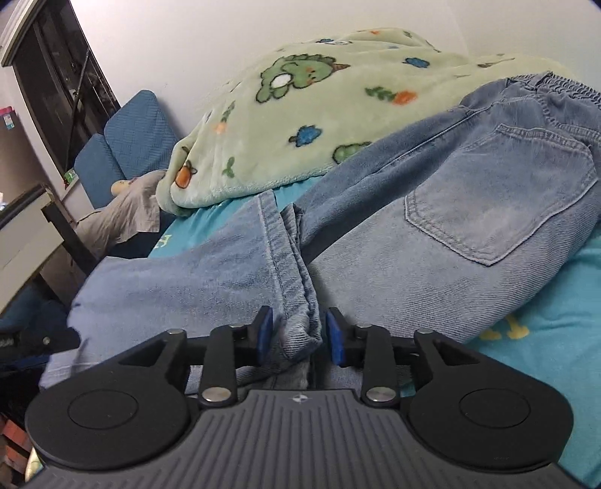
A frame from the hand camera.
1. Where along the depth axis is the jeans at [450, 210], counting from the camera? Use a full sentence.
The estimated depth of the jeans at [450, 210] from the camera is 16.9 centimeters.
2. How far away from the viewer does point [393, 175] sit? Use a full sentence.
Point [393, 175] has a depth from the camera of 23.7 centimeters.
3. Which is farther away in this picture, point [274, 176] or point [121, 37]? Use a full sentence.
Checking point [274, 176] against point [121, 37], the farther from the camera turns out to be point [121, 37].
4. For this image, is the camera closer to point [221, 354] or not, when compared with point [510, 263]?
Yes
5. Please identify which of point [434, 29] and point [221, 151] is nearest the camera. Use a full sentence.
The nearer to the camera, of point [434, 29] and point [221, 151], is point [221, 151].
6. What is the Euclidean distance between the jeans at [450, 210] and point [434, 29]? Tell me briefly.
Straight-line distance, the jeans at [450, 210] to point [434, 29]: 98.8 centimeters.
